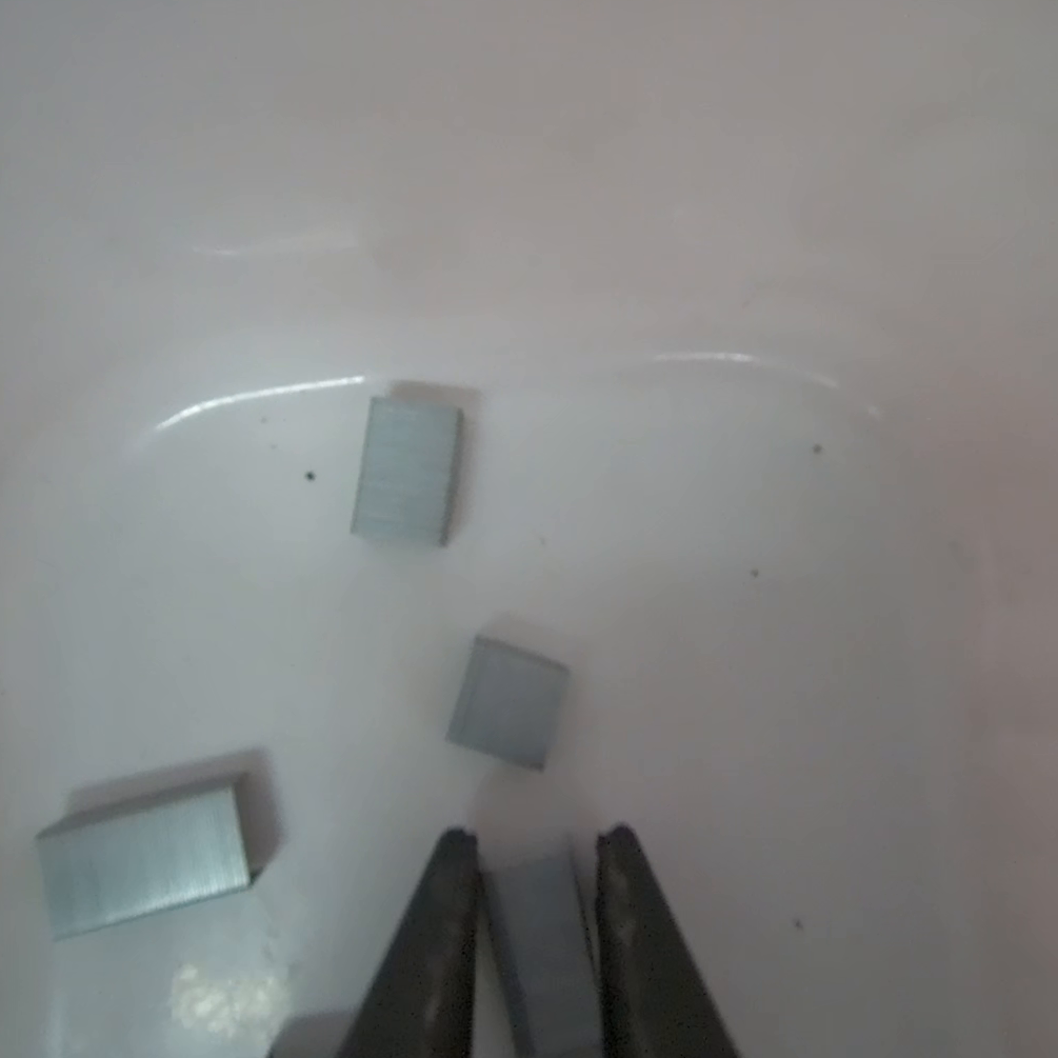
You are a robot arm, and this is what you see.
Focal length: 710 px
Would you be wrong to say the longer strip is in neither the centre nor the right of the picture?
no
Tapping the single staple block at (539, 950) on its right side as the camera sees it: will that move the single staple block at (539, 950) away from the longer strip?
no
